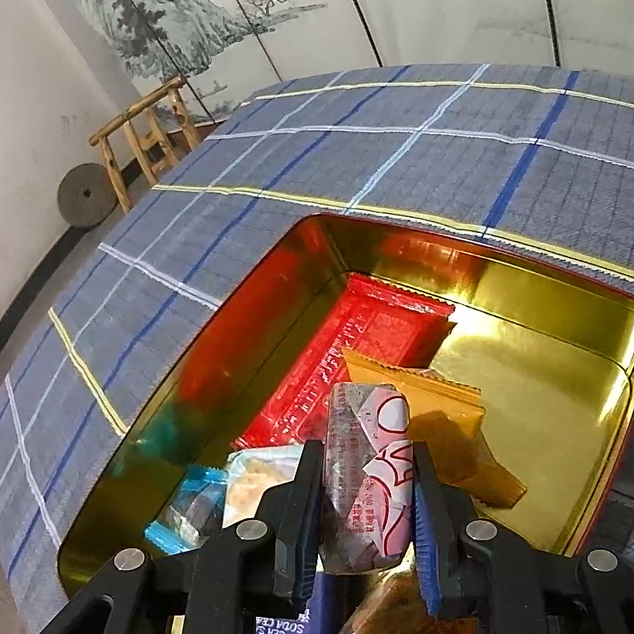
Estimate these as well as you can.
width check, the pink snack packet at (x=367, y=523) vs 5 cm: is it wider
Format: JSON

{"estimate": false}

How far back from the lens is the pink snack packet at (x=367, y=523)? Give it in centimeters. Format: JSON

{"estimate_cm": 9.0}

